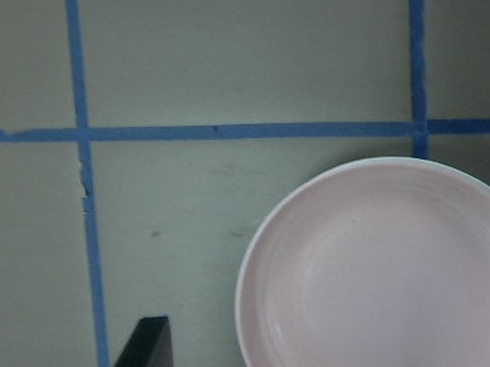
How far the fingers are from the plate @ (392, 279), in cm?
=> 24.6 centimeters
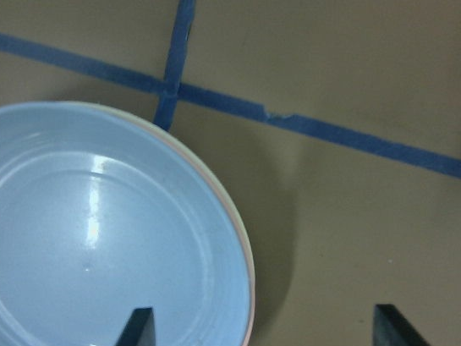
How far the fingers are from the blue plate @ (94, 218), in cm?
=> 13.4 centimeters
